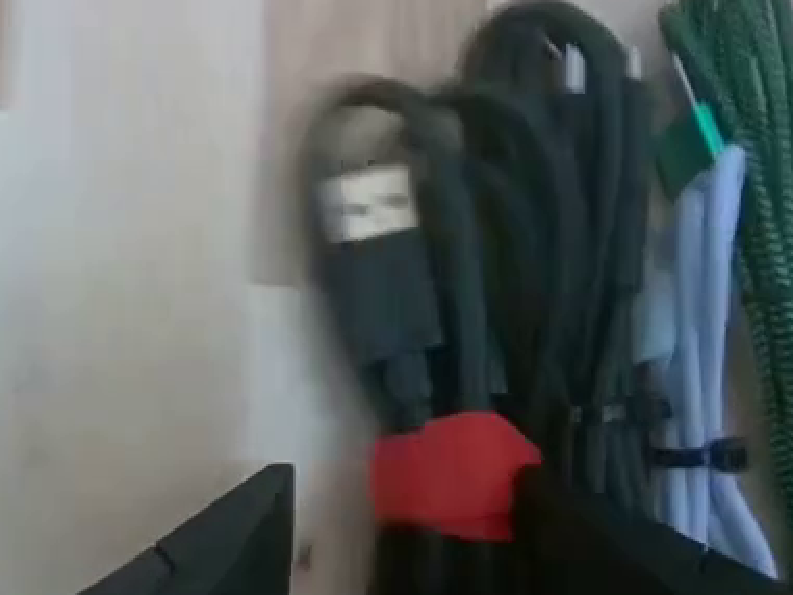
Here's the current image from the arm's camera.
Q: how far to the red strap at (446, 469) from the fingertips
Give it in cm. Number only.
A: 1.1
